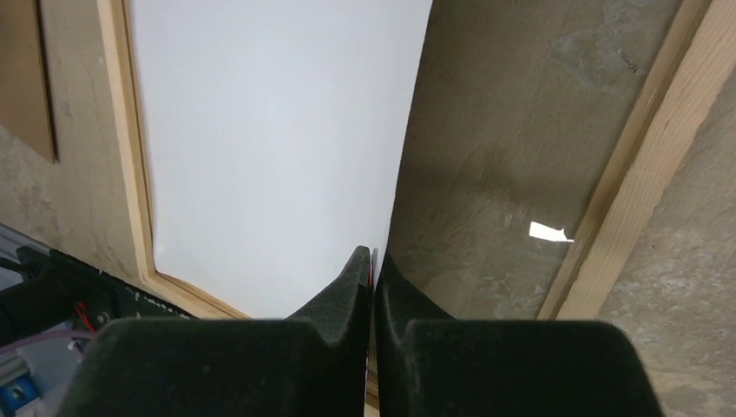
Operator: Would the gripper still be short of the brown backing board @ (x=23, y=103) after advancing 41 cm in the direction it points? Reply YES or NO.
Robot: NO.
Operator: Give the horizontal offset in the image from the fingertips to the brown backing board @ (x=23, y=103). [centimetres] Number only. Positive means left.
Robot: +33.9
